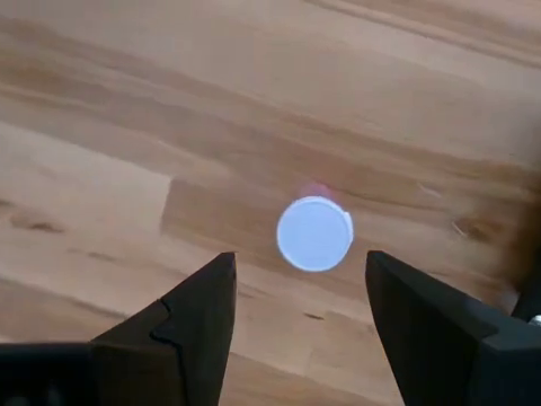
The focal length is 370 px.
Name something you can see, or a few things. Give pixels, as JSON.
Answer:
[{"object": "white-capped bottle", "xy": [313, 234]}]

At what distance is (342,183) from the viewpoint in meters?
0.185

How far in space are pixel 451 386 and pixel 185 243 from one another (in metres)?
0.157

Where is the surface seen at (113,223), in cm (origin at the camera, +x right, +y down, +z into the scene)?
(-8.7, 1.2, 20.3)

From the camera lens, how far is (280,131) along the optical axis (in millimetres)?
183

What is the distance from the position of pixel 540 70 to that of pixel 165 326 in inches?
7.60

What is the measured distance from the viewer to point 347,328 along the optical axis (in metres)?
0.200

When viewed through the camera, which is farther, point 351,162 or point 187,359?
point 351,162

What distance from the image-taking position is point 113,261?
0.207 m

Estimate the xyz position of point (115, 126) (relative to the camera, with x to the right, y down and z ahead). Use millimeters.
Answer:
(-82, -40, 192)

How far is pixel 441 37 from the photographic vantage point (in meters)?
0.167

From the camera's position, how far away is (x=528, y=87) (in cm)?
16.7

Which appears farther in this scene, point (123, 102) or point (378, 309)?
point (123, 102)

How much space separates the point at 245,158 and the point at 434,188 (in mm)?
96

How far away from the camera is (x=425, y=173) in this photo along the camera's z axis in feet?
0.588

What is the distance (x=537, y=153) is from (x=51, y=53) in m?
0.248

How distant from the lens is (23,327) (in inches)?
8.77

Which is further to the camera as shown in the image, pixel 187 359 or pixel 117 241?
pixel 117 241
